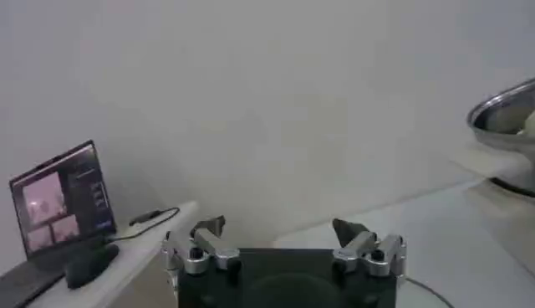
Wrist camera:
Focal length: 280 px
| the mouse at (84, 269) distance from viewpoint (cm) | 47.4 |
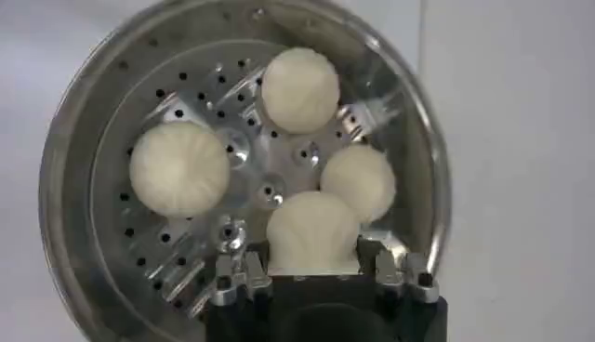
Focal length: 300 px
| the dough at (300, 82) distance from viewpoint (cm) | 25.3 |
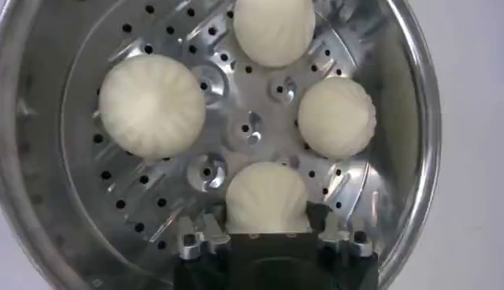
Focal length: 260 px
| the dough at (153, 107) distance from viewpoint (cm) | 16.7 |
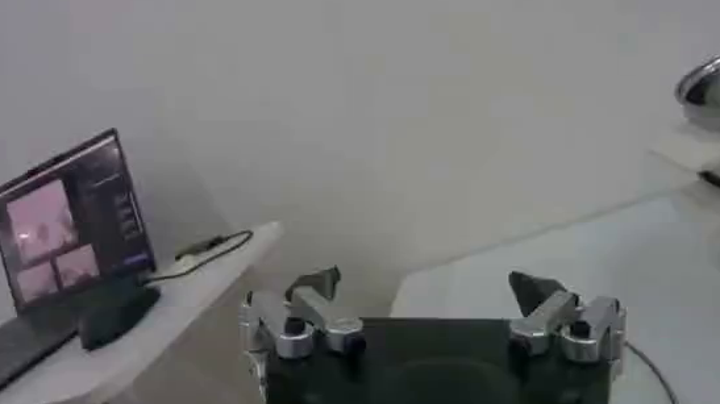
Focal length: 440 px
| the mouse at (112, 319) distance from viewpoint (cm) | 49.4 |
